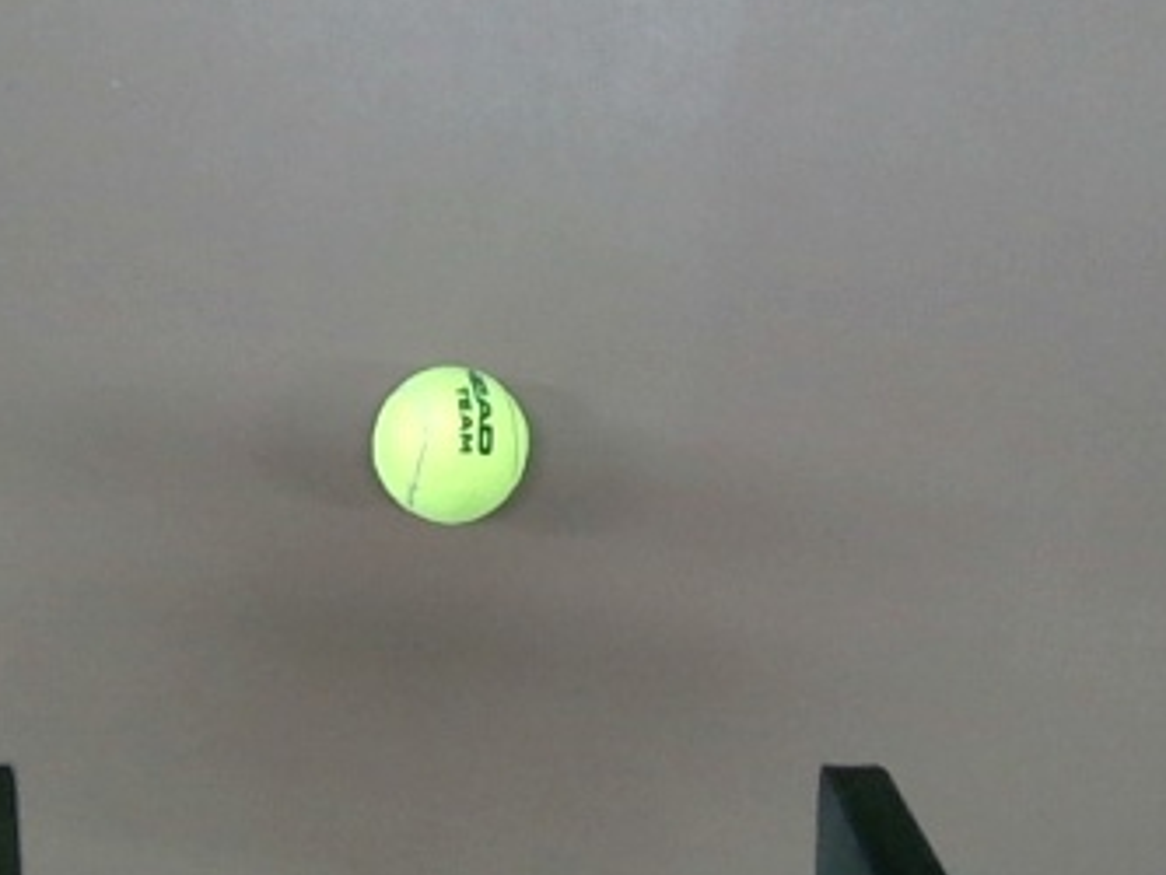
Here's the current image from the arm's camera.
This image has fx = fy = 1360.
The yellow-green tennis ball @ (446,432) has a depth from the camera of 55.4 centimetres.
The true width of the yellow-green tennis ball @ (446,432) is 6.4 centimetres.
